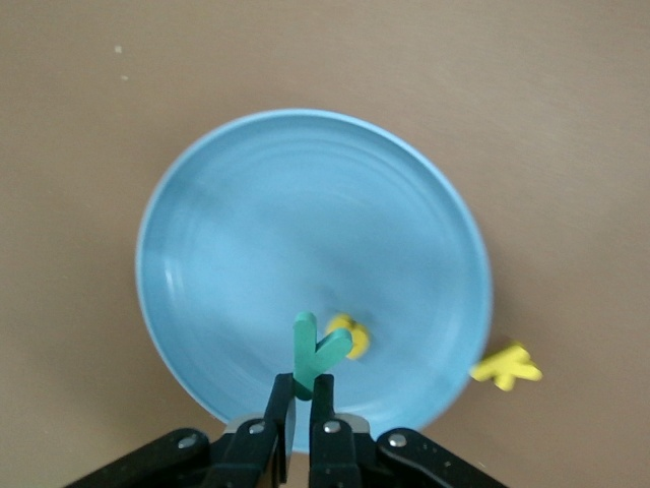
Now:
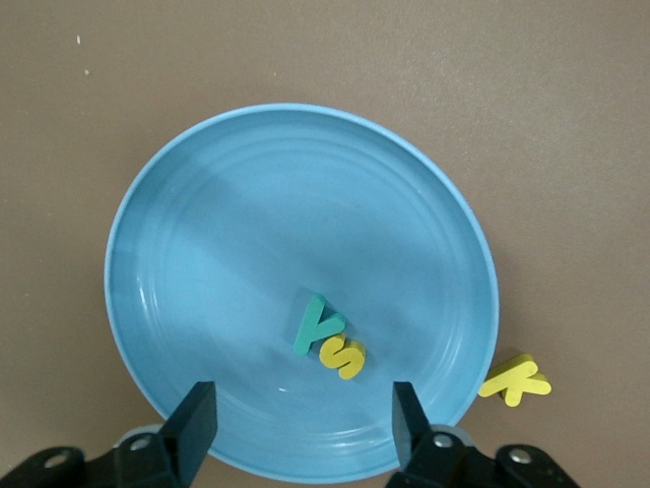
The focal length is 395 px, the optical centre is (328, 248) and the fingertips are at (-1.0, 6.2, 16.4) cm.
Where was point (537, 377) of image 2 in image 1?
[529, 365]
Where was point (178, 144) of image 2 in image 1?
[204, 144]
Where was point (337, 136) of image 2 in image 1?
[347, 139]
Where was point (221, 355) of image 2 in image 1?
[239, 336]
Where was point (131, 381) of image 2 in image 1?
[158, 357]
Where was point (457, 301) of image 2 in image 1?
[454, 291]
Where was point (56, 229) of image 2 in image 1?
[93, 219]
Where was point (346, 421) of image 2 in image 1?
[350, 398]
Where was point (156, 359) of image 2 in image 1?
[181, 338]
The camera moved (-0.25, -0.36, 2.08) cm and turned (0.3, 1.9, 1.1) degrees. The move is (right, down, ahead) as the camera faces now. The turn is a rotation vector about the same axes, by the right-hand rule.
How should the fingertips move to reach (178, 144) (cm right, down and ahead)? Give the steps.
In image 1: (204, 144)
Lens distortion: small
Without the rotation = (204, 144) rotated by (-0.3, -1.9, -1.1) degrees = (188, 148)
Shift in x = 188 - 178 = 10 px
Pixels from centre = 188 - 328 = -140 px
Depth = (focal length · move right - pixels from centre · move ahead) / shift = (395 · (-0.25) - (-140) · 2.08) / 10 = (-98.75 - (-291.2)) / 10 = 192.45 / 10 = 19.2 cm
Right of the camera = (x - centre x) · depth / focal length = (178 - 328) · 19.2 / 395 = -7.3 cm
Down from the camera = (y - centre y) · depth / focal length = (144 - 248) · 19.2 / 395 = -5.1 cm
From the fingertips = (right, down, depth) - fingertips = (-7.3, -5.1, 19.2) - (-1.0, 6.2, 16.4) = (-6.3, -11.3, 2.8) cm
Is that point where the fingertips would close? no
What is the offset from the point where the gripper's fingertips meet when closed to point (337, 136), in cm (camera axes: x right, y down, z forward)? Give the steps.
In image 1: (347, 139)
Lens distortion: small
Without the rotation = (347, 139) rotated by (-0.3, -1.9, -1.1) degrees = (332, 141)
Shift in x = 332 - 337 = -5 px, too small to triangulate
Depth by eye ≈ 18.4 cm
Right of the camera = (x - centre x) · depth / focal length = (337 - 328) · 18.4 / 395 = 0.4 cm
Down from the camera = (y - centre y) · depth / focal length = (136 - 248) · 18.4 / 395 = -5.2 cm
From the fingertips = (right, down, depth) - fingertips = (0.4, -5.2, 18.4) - (-1.0, 6.2, 16.4) = (1.4, -11.4, 2.0) cm
Is that point where the fingertips would close? no
